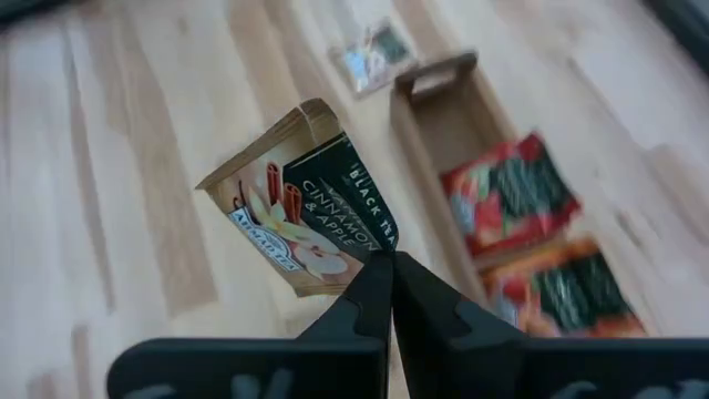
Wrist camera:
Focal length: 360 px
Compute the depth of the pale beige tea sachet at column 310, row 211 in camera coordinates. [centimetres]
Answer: roughly 11.4 cm
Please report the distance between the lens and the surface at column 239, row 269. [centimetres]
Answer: roughly 31.6 cm
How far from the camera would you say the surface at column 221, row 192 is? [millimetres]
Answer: roughly 125 mm
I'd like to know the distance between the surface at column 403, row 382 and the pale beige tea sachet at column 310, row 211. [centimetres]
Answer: roughly 22.2 cm
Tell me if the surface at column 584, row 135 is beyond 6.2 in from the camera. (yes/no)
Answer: yes
